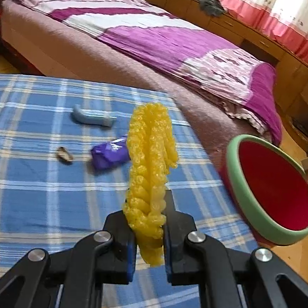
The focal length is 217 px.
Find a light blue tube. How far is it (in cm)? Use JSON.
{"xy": [92, 116], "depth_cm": 33.0}
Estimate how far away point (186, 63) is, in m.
0.831
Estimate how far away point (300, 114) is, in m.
2.236
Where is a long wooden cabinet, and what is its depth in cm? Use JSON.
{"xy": [261, 41], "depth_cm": 246.2}
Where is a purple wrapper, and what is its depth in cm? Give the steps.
Position in the image: (109, 155)
Edges: (106, 142), (115, 167)
Size in the image = √((115 - 106)² + (167 - 142)²) = 27 px
True size ≈ 3.6 cm
Distance from the camera = focal length × true size / size in the image = 217 × 3.6 / 27 = 28.9 cm
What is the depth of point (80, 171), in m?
0.265
